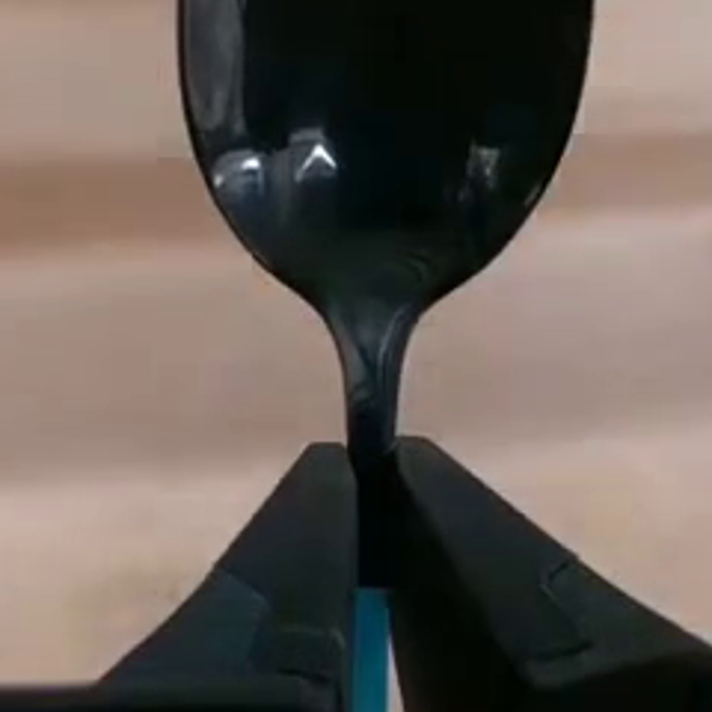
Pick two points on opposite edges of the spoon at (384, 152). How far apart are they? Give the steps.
True size ≈ 3.7 cm
Endpoints: (194, 152), (562, 152)
Apparent size = 562 − 194 = 368 px
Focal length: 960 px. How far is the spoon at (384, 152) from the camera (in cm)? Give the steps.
Distance = focal length × true size ÷ apparent size = 960 × 3.7 ÷ 368 = 9.7 cm
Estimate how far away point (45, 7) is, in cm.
17.0
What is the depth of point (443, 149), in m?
0.097
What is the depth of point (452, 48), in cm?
9.4
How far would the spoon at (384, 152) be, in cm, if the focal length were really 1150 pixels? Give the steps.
Distance = focal length × true size ÷ apparent size = 1150 × 3.7 ÷ 368 = 11.6 cm
